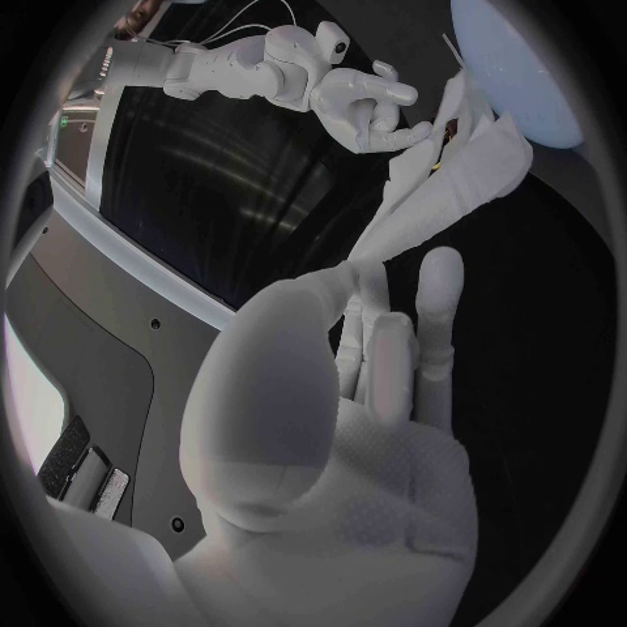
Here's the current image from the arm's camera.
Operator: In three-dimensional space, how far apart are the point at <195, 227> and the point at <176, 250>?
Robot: About 0.245 meters
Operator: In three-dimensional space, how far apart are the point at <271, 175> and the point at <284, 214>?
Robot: About 0.226 meters
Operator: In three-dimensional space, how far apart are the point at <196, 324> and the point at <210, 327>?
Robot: About 0.117 meters
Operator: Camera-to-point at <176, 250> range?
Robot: About 1.073 meters
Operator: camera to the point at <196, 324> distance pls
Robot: About 1.165 meters
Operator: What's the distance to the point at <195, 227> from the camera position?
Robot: About 1.009 meters
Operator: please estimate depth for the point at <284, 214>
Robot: About 1.092 meters
